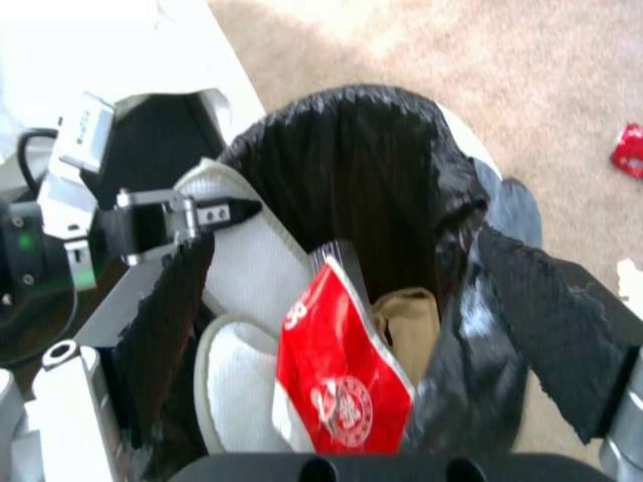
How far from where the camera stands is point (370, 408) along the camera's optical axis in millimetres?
251

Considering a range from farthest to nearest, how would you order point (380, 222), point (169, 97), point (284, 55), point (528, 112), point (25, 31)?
1. point (284, 55)
2. point (528, 112)
3. point (169, 97)
4. point (25, 31)
5. point (380, 222)

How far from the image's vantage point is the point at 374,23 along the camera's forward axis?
114.5 centimetres

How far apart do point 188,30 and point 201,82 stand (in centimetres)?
8.7

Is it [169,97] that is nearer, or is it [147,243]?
[147,243]

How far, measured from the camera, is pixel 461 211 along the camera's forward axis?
167 millimetres

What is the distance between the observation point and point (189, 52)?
571 mm

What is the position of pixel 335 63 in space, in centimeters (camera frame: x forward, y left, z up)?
(109.6, -5.0, 44.9)

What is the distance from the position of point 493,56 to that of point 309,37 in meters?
0.688

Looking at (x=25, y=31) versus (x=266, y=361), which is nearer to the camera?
(x=266, y=361)

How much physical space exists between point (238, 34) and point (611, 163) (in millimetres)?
1447

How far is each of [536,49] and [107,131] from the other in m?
0.950

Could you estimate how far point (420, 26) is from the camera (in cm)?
103.7

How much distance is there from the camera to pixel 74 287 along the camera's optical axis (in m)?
0.223

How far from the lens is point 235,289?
29.2 centimetres

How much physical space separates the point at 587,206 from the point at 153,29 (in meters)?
0.775

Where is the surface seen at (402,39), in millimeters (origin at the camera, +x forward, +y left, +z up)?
(1037, -262, 483)

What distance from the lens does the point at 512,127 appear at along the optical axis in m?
0.710

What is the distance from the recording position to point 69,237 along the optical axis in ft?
0.697

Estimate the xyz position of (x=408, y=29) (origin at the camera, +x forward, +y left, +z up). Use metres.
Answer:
(1.053, -0.284, 0.514)

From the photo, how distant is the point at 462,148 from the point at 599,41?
857mm

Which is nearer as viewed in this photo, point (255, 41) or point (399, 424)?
point (399, 424)

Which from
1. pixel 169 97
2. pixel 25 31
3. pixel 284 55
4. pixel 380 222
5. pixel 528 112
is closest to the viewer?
pixel 380 222
